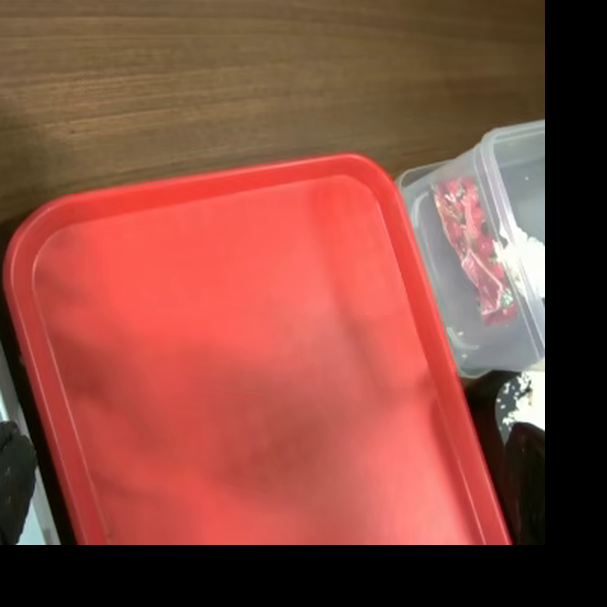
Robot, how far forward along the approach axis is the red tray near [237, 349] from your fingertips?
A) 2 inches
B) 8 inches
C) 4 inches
B

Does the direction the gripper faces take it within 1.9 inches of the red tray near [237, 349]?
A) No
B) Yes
A

